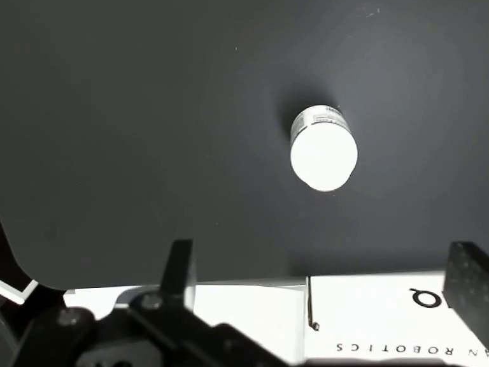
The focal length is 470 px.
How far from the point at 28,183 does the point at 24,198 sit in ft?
0.067

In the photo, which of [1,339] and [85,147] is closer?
[85,147]

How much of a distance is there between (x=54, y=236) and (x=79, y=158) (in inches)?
4.36

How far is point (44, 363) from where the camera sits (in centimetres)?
9.0

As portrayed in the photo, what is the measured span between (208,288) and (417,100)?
1.035ft

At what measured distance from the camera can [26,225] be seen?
544 millimetres

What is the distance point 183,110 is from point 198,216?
0.394ft

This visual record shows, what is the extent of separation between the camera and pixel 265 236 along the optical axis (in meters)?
0.524

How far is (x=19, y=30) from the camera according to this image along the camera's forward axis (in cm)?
45.4

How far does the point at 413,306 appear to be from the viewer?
49.4cm

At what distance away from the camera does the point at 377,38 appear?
43.2cm

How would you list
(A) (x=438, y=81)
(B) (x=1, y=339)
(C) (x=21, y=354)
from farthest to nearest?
(B) (x=1, y=339) > (A) (x=438, y=81) > (C) (x=21, y=354)

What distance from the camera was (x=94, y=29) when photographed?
1.469 ft

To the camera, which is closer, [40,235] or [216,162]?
[216,162]

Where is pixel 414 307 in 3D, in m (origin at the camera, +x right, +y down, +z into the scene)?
(0.179, 0.131, 0.493)

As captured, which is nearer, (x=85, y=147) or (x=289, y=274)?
(x=85, y=147)

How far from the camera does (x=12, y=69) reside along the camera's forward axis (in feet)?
1.542

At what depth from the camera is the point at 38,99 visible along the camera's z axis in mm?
480

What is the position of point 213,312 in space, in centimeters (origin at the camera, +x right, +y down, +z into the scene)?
(-3.8, 15.3, 54.8)

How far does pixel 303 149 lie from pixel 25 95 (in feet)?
0.965

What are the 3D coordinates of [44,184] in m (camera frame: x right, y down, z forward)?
(-0.224, 0.001, 0.519)

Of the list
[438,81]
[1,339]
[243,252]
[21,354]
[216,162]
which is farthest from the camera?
[1,339]

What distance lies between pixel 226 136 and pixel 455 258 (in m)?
0.344
